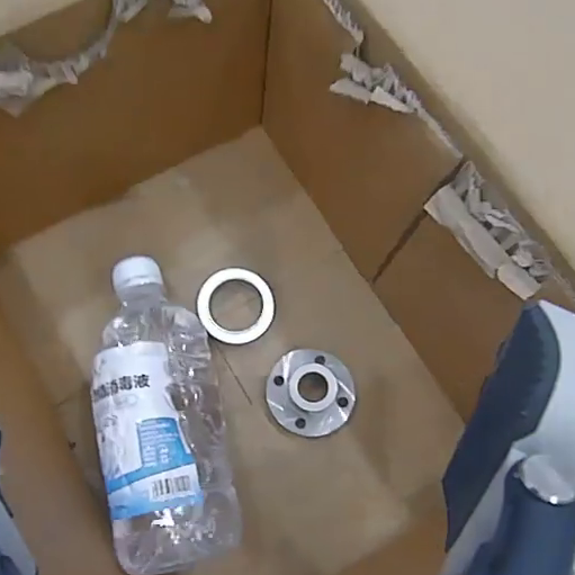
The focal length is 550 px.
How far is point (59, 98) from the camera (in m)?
0.277
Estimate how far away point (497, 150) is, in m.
0.215
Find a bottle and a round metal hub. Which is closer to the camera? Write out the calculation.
Bottle: pixel (172, 502), depth ≈ 27.5 cm
Round metal hub: pixel (307, 386), depth ≈ 34.8 cm
Compare the depths: 27.5 < 34.8
Closer to the camera: bottle
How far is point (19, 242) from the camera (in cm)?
37.1
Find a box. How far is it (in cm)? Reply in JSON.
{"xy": [452, 93], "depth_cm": 22.1}
